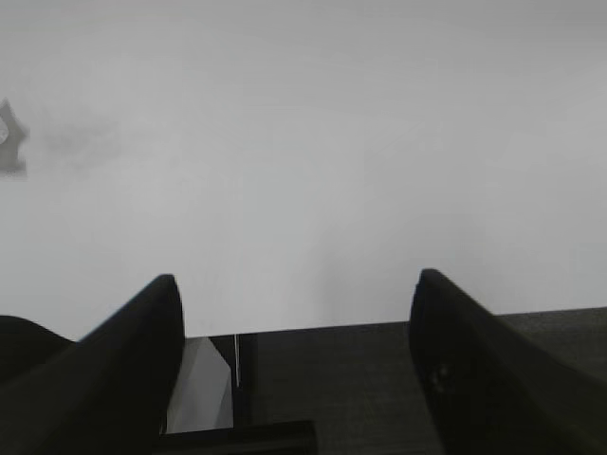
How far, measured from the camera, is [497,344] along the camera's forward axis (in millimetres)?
84

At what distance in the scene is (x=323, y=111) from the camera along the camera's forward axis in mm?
319

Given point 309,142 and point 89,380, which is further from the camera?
point 309,142

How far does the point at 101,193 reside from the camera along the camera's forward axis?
308 mm

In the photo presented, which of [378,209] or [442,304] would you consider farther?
[378,209]

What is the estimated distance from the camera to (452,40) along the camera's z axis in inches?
12.77

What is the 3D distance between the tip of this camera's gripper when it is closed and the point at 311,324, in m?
0.209

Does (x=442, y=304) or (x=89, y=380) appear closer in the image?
(x=89, y=380)

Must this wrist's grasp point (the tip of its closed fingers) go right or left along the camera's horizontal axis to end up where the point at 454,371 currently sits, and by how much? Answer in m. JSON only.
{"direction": "right", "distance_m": 0.032}

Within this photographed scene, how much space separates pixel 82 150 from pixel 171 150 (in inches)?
2.23

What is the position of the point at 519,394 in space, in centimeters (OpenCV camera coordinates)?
(3.2, 2.7, 7.0)

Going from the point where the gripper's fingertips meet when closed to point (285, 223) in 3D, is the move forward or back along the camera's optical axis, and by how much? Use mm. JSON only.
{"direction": "forward", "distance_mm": 198}

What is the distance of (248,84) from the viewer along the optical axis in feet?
1.029

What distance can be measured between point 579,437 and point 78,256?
310 mm

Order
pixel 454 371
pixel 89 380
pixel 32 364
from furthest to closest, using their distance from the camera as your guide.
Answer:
pixel 32 364, pixel 454 371, pixel 89 380

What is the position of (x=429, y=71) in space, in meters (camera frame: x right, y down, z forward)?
(0.086, -0.096, 0.324)

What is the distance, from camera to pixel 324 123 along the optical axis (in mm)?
319

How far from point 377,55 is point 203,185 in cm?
14.9

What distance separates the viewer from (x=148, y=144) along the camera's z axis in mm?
309

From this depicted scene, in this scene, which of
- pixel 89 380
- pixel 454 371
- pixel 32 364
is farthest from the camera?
pixel 32 364

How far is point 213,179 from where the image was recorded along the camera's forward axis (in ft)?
1.030

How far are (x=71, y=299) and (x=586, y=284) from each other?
360 mm

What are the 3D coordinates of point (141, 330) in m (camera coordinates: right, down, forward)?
(-0.032, 0.024, 0.092)

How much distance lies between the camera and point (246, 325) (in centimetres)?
31.9

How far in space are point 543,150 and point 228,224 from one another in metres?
0.229

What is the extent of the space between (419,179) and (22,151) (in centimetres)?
26.4

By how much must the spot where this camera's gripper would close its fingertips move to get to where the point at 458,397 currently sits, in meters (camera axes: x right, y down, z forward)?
(0.032, 0.012, -0.026)
